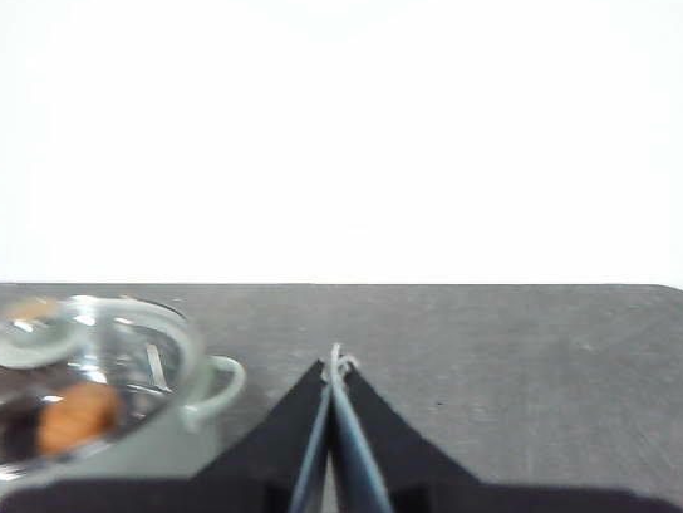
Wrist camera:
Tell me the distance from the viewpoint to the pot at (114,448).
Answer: About 38.5 cm
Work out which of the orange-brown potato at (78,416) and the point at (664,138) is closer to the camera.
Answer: The orange-brown potato at (78,416)
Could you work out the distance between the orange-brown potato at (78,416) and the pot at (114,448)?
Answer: About 9.3 cm
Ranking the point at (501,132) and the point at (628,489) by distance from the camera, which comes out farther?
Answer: The point at (501,132)
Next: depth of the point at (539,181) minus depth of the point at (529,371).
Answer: About 15.0 cm
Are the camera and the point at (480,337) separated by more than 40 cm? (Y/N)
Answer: Y
